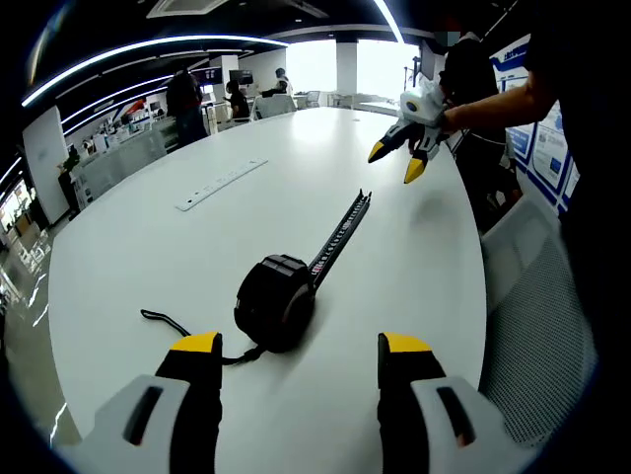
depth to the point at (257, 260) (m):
0.29
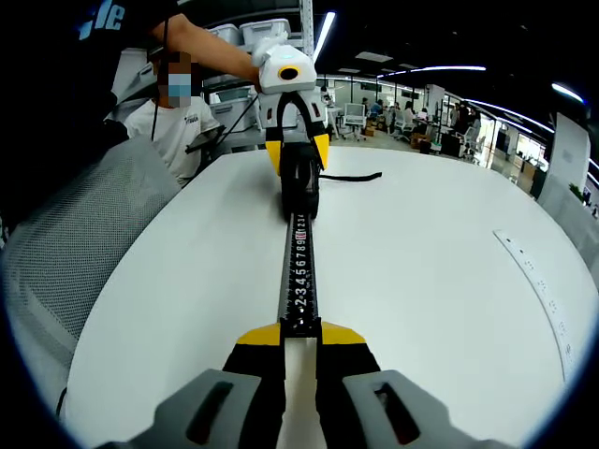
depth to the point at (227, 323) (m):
0.14
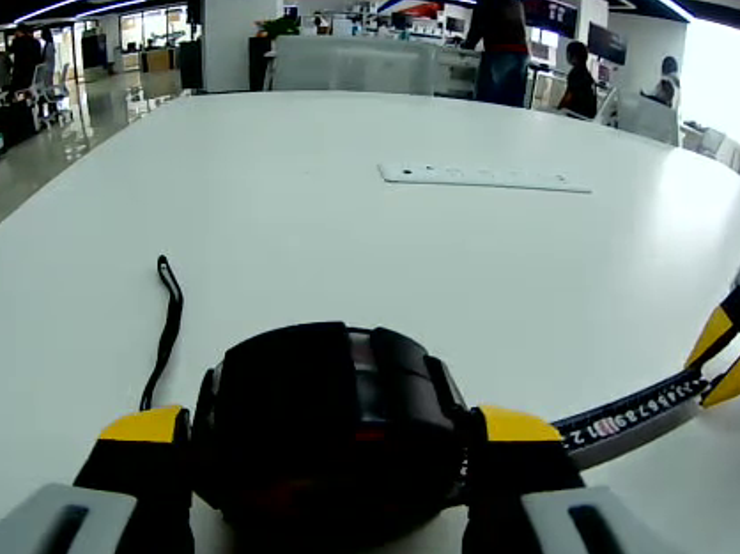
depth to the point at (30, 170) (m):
2.08
